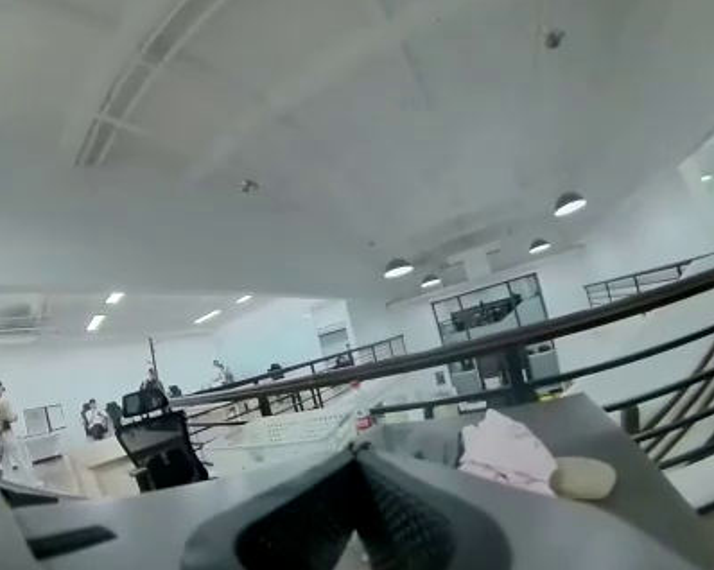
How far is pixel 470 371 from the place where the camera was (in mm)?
7717

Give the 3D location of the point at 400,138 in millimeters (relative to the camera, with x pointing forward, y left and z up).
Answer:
(3502, -588, 2003)

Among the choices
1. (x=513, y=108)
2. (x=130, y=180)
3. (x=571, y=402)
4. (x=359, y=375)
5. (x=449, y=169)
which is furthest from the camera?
(x=449, y=169)

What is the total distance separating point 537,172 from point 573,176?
2.938 ft

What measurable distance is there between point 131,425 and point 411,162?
4.460 metres

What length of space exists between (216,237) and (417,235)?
13.770 ft

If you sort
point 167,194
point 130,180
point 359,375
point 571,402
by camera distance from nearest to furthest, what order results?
point 571,402, point 359,375, point 130,180, point 167,194

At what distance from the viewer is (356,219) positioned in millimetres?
5021

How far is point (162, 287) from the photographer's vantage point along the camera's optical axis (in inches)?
101.65

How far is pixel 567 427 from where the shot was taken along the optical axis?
0.570 meters

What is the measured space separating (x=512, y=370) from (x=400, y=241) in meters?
5.301

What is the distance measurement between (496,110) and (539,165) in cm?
175.5

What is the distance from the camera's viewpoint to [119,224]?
7.354ft

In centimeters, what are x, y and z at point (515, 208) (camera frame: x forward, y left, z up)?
(556.7, -354.7, 178.5)

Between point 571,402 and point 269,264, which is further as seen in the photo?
point 269,264

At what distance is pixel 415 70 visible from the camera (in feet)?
8.434

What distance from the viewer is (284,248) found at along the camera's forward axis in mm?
4323

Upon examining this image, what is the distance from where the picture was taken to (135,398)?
4.931 ft

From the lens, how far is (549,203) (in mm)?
5384

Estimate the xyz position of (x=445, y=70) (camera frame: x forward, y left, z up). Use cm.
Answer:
(260.7, -97.4, 243.5)

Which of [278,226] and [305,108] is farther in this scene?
[278,226]

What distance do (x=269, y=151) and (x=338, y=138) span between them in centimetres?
86.0

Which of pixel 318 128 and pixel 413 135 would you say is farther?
pixel 413 135
